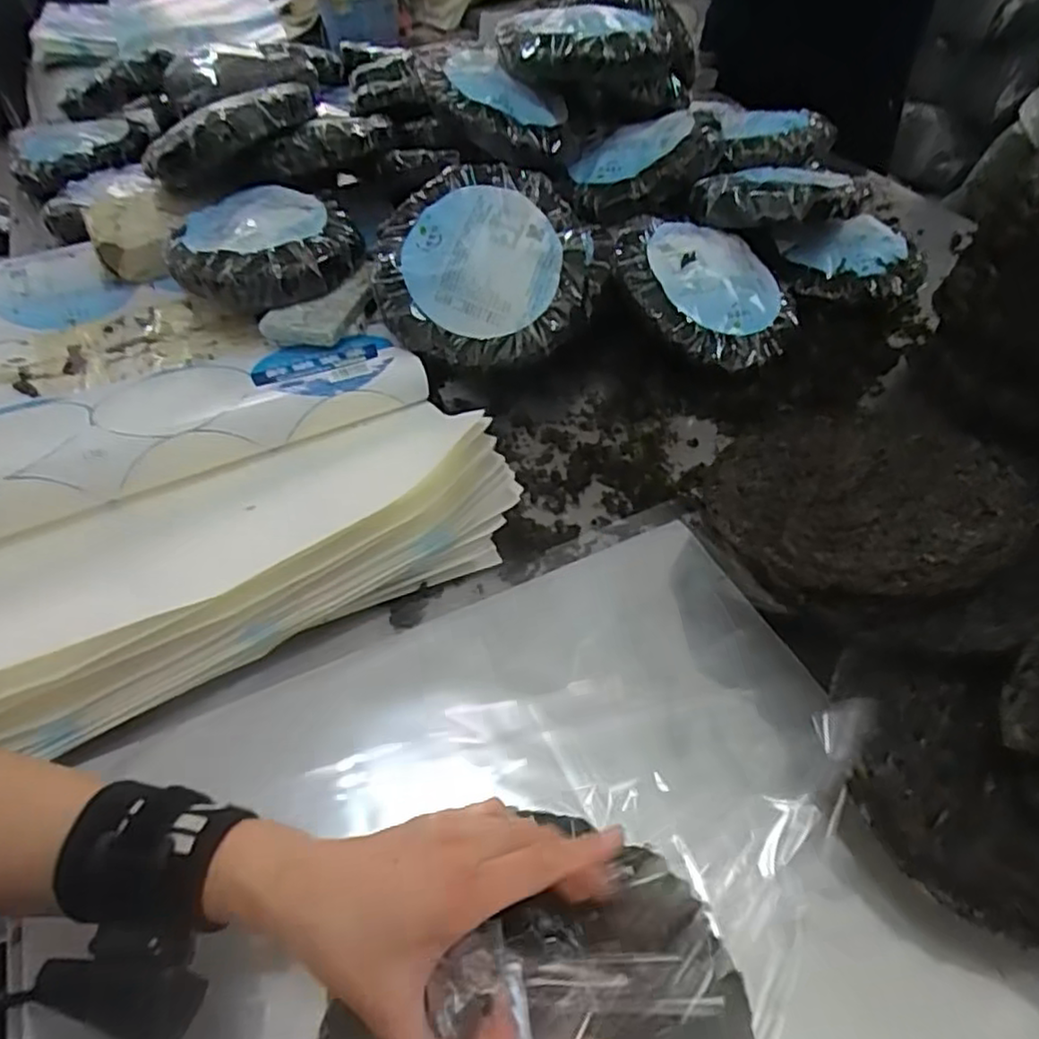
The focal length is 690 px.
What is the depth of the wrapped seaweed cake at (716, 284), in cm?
71.8
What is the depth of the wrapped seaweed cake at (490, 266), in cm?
67.5
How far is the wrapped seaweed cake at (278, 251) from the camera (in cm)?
73.9
